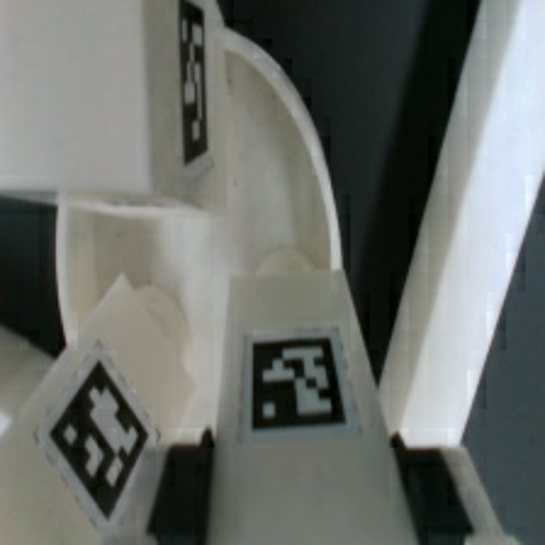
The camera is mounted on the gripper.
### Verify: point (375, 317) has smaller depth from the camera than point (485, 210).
no

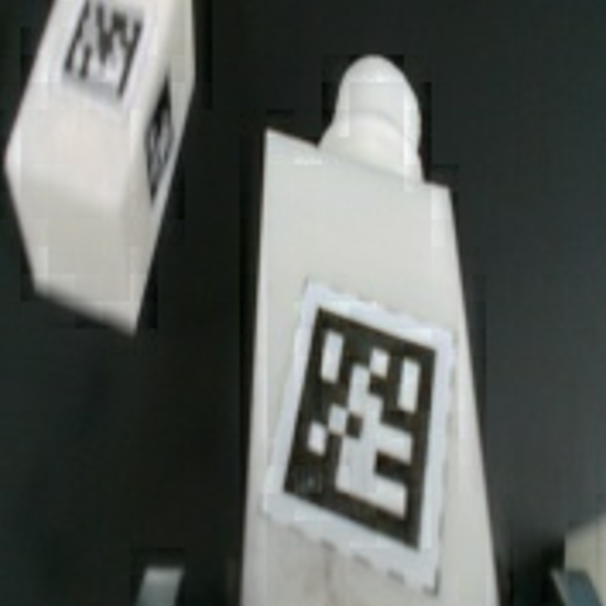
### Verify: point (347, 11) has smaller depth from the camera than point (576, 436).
no

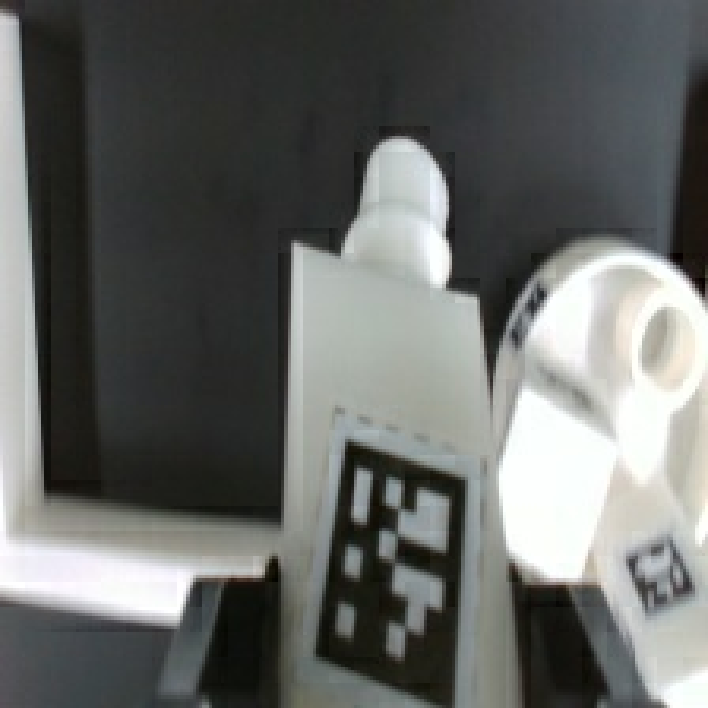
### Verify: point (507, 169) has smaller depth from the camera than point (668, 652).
no

